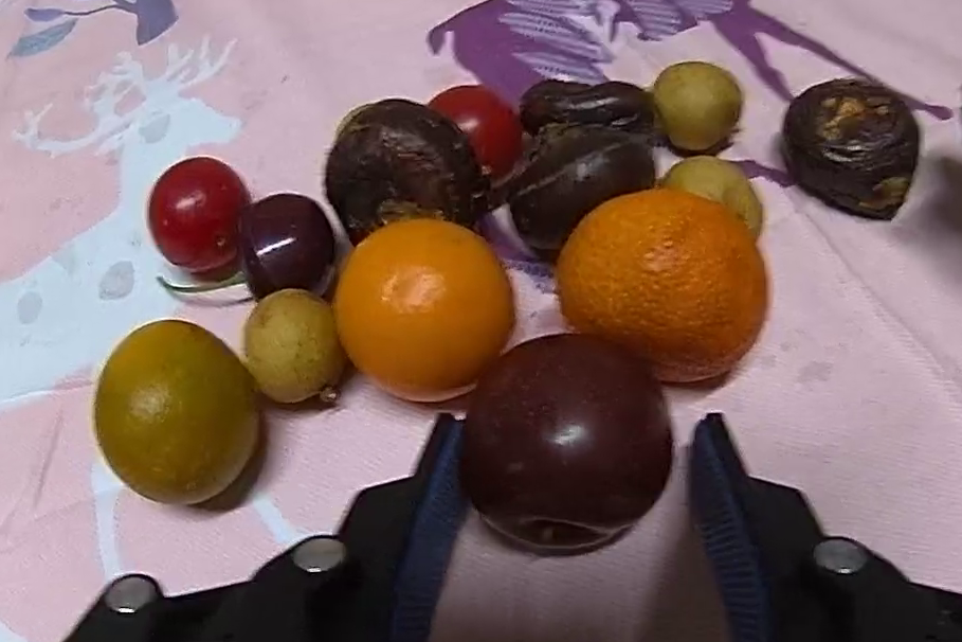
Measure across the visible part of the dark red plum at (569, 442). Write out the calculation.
True span: about 3.6 cm
Endpoints: (461, 442), (673, 442)
Span in the image = 673 - 461 = 212 px
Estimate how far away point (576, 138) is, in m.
0.147
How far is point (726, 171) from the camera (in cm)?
15.4
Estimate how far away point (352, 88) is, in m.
0.199
